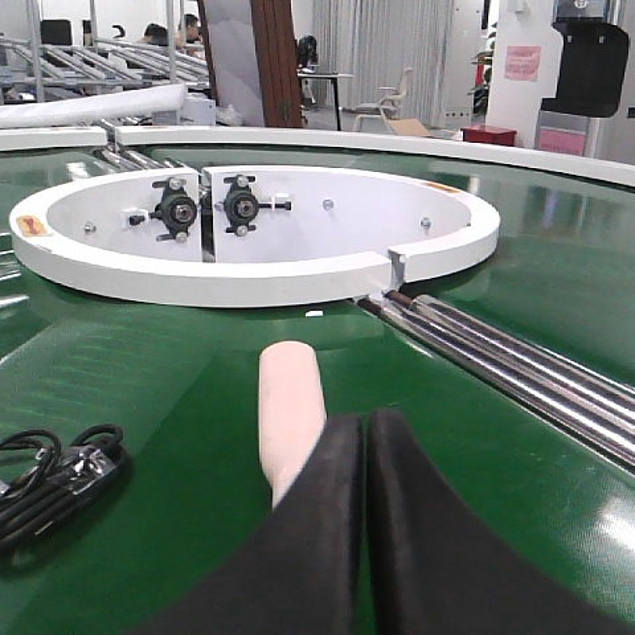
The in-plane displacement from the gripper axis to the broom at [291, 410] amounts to 3.7 cm to the left and 11.9 cm down.
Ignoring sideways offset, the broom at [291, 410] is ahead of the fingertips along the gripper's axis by 21.5 cm.
